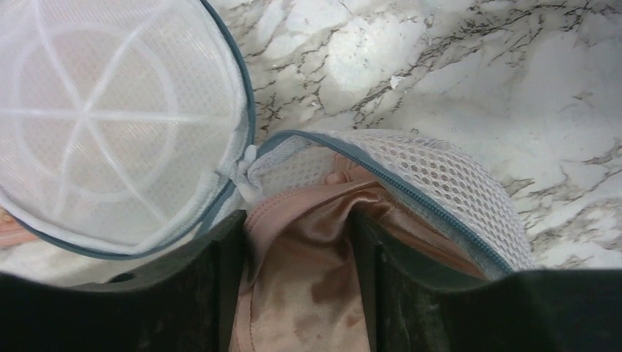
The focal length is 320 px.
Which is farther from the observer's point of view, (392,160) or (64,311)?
(392,160)

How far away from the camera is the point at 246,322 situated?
0.152 meters

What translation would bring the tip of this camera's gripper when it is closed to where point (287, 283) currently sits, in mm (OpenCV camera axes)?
(-6, 33, 4)

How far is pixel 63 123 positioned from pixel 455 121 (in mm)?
235

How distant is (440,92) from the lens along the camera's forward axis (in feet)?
0.707

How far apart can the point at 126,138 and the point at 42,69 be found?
2.14 inches

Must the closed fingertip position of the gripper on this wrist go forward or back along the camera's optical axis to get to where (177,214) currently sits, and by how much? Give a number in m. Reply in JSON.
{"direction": "forward", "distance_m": 0.019}

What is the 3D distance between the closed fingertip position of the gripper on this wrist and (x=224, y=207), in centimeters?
4.4

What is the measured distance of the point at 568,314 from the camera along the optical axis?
3.1 centimetres

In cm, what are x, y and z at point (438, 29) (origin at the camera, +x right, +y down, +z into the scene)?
(8.1, -9.7, 20.6)

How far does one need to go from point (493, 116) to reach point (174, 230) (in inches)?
8.65

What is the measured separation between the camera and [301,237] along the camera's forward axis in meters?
0.148

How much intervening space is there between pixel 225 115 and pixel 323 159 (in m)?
0.054

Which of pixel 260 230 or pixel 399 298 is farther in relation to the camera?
pixel 260 230

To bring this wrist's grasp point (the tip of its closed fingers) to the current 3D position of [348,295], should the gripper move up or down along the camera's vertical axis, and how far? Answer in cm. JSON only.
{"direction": "down", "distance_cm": 4.1}

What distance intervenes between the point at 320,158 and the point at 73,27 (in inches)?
5.40

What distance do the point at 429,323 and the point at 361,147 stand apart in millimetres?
77

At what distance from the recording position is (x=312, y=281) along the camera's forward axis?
0.508 feet

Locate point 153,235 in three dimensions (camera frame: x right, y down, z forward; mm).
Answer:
(-87, 31, 172)

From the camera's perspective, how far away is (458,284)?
0.065 metres

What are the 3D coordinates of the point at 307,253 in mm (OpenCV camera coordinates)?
(-3, 36, 151)

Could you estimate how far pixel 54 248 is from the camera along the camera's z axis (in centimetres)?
22.4

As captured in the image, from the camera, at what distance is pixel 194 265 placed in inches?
3.31

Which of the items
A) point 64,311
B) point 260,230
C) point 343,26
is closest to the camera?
point 64,311

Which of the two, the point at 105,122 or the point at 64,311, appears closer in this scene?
the point at 64,311

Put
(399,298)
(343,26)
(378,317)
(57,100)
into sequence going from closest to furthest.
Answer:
(399,298) < (378,317) < (57,100) < (343,26)

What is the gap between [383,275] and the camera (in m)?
0.089
